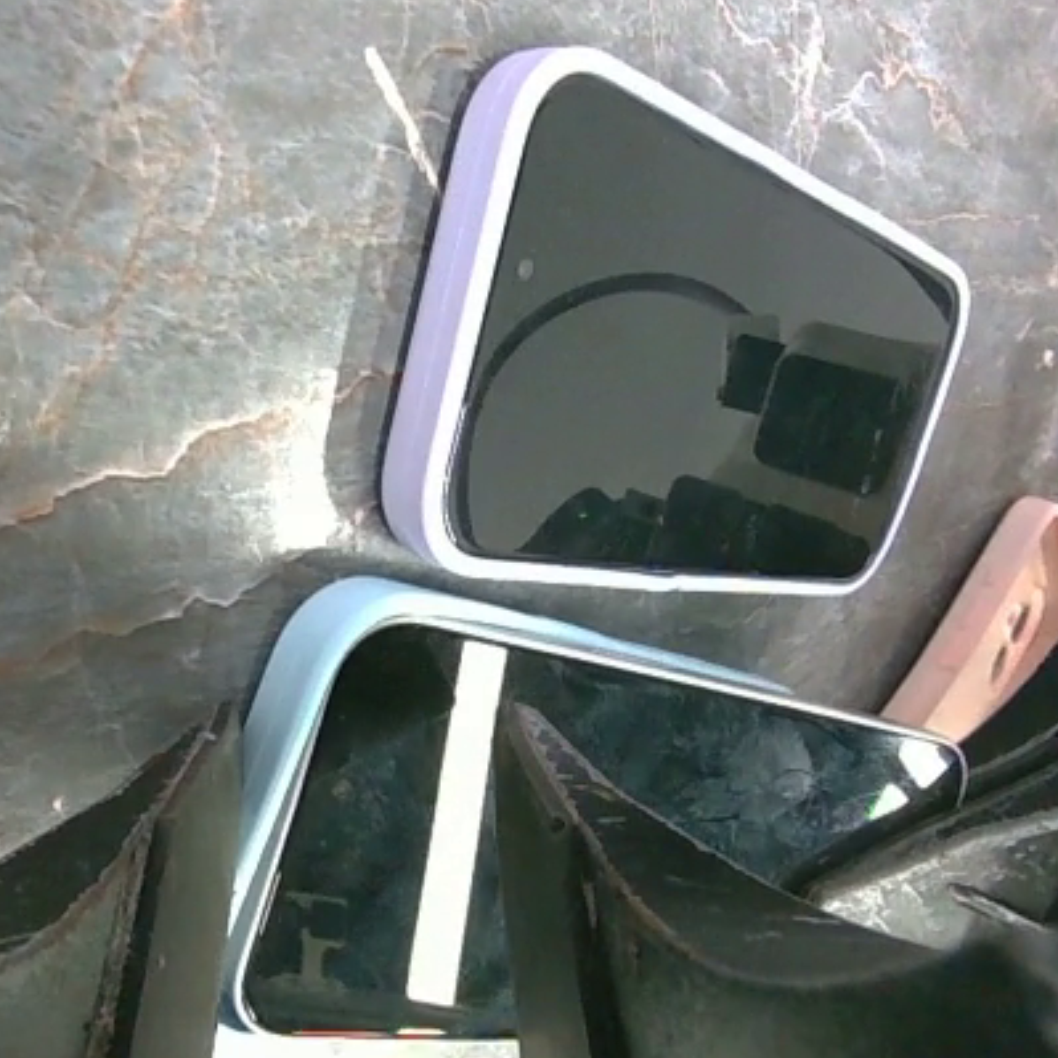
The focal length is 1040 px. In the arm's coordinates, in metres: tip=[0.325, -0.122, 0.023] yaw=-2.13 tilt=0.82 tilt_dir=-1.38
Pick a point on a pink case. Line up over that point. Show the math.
Pink case: pixel (1003, 600)
Spot straight below the gripper: (358, 727)
Error right in the picture ~ 0.237 m
Error up in the picture ~ -0.037 m (measured parallel to the ground, though from here the point appears above the landing spot)
Picture right, in the arm's axes = (cos(yaw), sin(yaw)) = (cos(-2.13), sin(-2.13)) = (-0.531, -0.848)
Picture up, in the arm's axes = (-sin(yaw), cos(yaw)) = (0.848, -0.531)
Move = error right * picture right + error up * picture up = 0.237 * (-0.531, -0.848) + (-0.037) * (0.848, -0.531) = (-0.157, -0.181) m
Goal = tip + move = (0.325, -0.122) + (-0.157, -0.181) = (0.168, -0.303) m
Distance to move = sqrt((-0.157)**2 + (-0.181)**2) = 0.240 m
Already lined up (within 0.02 m)? 0.240 >= 0.02, so no
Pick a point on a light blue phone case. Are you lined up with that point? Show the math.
Light blue phone case: pixel (269, 759)
Spot straight below the gripper: (358, 727)
Error right in the picture ~ -0.013 m
Error up in the picture ~ -0.004 m
Picture right, in the arm's axes = (cos(yaw), sin(yaw)) = (cos(-2.13), sin(-2.13)) = (-0.531, -0.848)
Picture up, in the arm's axes = (-sin(yaw), cos(yaw)) = (0.848, -0.531)
Move = error right * picture right + error up * picture up = -0.013 * (-0.531, -0.848) + (-0.004) * (0.848, -0.531) = (0.004, 0.013) m
Goal = tip + move = (0.325, -0.122) + (0.004, 0.013) = (0.329, -0.109) m
Distance to move = sqrt(0.004**2 + 0.013**2) = 0.014 m
Lined up (within 0.02 m)? 0.014 < 0.02, so yes
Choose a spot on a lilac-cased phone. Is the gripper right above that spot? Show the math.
Lilac-cased phone: pixel (685, 335)
Spot straight below the gripper: (358, 727)
Error right in the picture ~ 0.067 m
Error up in the picture ~ 0.050 m
Picture right, in the arm's axes = (cos(yaw), sin(yaw)) = (cos(-2.13), sin(-2.13)) = (-0.531, -0.848)
Picture up, in the arm's axes = (-sin(yaw), cos(yaw)) = (0.848, -0.531)
Move = error right * picture right + error up * picture up = 0.067 * (-0.531, -0.848) + 0.050 * (0.848, -0.531) = (0.007, -0.083) m
Goal = tip + move = (0.325, -0.122) + (0.007, -0.083) = (0.332, -0.205) m
Distance to move = sqrt(0.007**2 + (-0.083)**2) = 0.083 m
Lined up (within 0.02 m)? 0.083 >= 0.02, so no
